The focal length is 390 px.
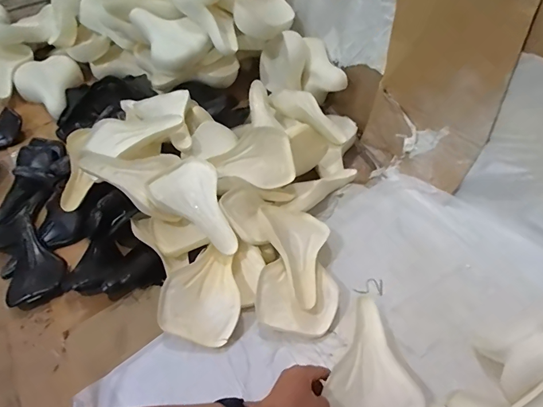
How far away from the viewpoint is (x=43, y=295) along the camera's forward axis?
78.0 cm

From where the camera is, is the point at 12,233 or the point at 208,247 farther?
the point at 12,233

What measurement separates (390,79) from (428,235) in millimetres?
356

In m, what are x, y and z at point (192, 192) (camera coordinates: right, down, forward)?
(-0.154, -0.021, 0.756)

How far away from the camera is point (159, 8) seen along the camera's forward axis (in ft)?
3.66

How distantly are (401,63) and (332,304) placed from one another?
0.51 meters

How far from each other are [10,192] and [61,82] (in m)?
0.50

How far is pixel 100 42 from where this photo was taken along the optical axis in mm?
1286

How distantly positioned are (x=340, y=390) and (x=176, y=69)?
92.7cm

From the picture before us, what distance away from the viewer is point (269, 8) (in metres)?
1.08

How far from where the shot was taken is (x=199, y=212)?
74.4cm

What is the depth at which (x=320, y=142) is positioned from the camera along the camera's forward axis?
0.92 meters

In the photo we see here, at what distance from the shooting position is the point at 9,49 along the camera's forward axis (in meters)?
1.24

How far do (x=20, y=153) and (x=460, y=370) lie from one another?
1.11m

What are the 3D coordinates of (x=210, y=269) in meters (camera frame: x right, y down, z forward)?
(-0.110, 0.119, 0.696)

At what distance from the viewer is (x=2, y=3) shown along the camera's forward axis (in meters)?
1.67

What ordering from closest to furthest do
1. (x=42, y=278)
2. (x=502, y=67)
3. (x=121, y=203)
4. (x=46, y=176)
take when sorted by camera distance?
(x=502, y=67) → (x=42, y=278) → (x=121, y=203) → (x=46, y=176)

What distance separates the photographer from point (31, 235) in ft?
2.77

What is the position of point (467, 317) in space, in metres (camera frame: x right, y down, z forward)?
(0.323, 0.190, 0.653)

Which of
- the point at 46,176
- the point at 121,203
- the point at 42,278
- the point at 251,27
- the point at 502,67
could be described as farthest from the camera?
the point at 251,27

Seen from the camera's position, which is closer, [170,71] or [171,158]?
[171,158]

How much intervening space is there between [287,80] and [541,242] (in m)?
0.72

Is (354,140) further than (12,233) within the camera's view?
Yes
